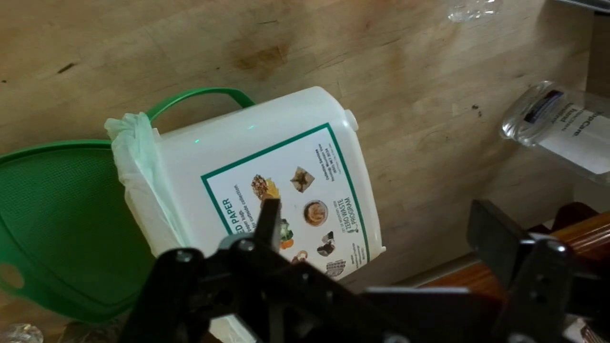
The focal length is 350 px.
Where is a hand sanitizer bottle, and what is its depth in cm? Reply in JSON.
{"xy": [567, 129], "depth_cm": 46.2}
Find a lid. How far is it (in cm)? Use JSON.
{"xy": [71, 219], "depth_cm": 45.4}
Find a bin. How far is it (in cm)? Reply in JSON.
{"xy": [248, 129], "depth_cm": 31.0}
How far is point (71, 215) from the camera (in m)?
0.453
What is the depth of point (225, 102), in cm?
44.8
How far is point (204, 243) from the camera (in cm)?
30.5
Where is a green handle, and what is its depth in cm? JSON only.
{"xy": [205, 90], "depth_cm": 37.6}
